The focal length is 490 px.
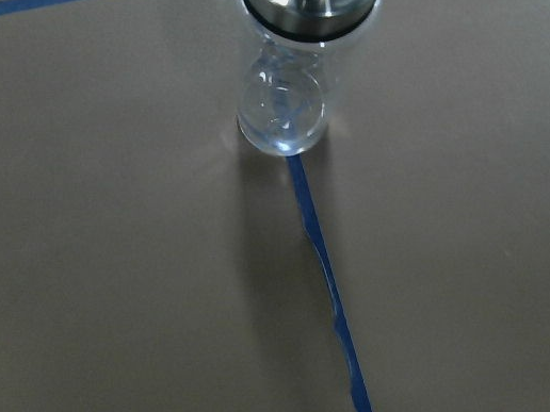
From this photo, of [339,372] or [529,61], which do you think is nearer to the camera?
[339,372]

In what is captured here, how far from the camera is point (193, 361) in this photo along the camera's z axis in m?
0.309

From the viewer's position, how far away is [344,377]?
12.28 inches

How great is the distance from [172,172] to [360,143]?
12.7 centimetres

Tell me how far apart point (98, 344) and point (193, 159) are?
12.7 centimetres

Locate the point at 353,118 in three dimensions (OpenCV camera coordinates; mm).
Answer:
(54, -60, 333)

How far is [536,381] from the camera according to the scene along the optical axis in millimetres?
318

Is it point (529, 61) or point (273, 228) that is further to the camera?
point (529, 61)

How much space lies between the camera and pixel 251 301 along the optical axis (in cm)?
31.5

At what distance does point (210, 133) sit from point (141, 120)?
0.045m

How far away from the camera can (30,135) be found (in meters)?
0.320

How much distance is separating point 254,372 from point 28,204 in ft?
0.572

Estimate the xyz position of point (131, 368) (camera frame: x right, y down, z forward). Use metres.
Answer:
(-0.086, 0.098, 0.307)

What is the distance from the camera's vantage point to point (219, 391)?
12.10 inches

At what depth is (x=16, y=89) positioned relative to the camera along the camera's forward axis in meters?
0.323

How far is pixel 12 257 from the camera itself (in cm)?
31.1

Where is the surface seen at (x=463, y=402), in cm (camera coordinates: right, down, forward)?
(12.1, 12.7, 31.4)

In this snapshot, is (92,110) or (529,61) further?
(529,61)

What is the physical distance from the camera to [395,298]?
32.0 cm

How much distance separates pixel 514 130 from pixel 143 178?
25.7 centimetres
